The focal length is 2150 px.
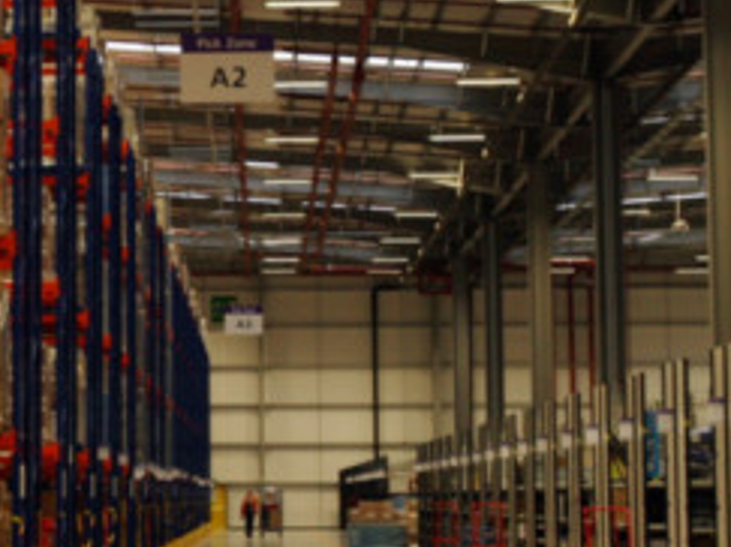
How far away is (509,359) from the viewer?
65469mm

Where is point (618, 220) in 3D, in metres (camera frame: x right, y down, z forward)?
(4.06, -0.87, 35.91)

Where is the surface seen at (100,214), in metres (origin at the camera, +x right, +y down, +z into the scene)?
(-2.81, -0.62, 22.87)

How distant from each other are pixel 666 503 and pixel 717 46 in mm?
10902

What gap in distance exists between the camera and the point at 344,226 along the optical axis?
58272mm

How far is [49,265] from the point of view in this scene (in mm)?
19866

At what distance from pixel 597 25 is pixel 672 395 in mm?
17366

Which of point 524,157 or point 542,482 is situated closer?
point 542,482

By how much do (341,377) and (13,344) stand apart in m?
48.4

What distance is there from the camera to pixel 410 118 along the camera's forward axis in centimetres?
4342

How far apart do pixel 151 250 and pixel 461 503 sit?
6.46m

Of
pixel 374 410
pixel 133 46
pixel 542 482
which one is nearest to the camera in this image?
pixel 542 482

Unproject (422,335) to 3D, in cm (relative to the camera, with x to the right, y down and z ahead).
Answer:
(168, 184, 6565)

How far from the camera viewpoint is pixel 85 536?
82.4 feet

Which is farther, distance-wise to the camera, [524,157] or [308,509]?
[308,509]

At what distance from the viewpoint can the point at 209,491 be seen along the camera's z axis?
60939mm

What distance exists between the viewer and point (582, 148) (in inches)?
1707

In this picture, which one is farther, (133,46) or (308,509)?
(308,509)

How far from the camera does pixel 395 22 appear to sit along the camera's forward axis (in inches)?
1390

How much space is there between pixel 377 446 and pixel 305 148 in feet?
65.4

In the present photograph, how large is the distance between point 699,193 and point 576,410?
30.3 meters

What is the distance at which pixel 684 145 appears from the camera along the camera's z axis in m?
45.2

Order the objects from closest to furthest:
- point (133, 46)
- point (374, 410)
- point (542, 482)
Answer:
point (542, 482), point (133, 46), point (374, 410)
